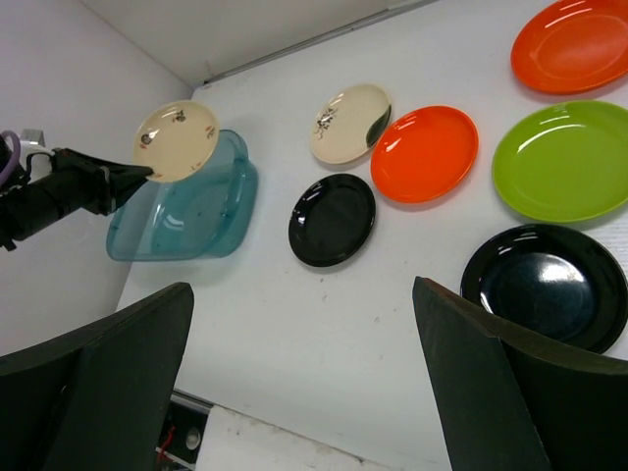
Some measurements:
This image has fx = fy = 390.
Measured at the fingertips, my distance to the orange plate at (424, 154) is 44 centimeters.
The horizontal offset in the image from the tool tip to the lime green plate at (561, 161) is 28 centimeters right.
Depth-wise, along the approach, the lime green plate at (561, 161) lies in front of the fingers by 26 centimeters.
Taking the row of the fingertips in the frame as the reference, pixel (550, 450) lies below it.
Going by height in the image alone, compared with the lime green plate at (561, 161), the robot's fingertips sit lower.
